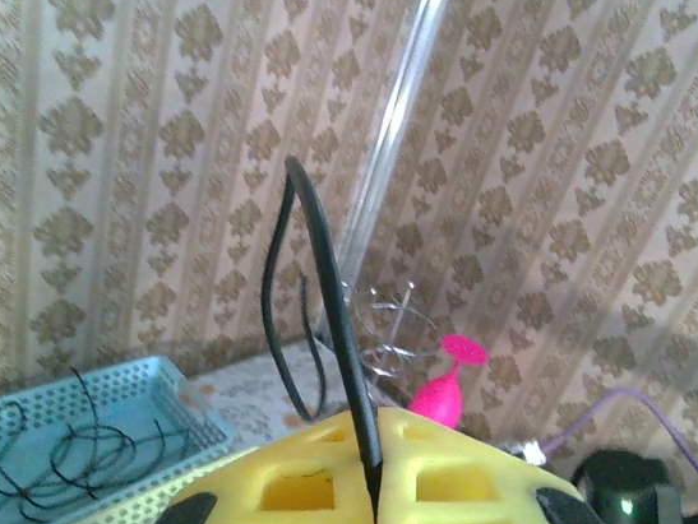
Input: I wonder if the surface at (507, 298) is further away from the camera than the surface at (234, 15).
Output: Yep.
Input: Answer this for the image: the surface at (207, 446) closer to the camera than the surface at (326, 157)?
Output: Yep.
Input: Please tell me the depth of the surface at (680, 334) as seen from the camera.
Output: Somewhere near 70.6 centimetres.
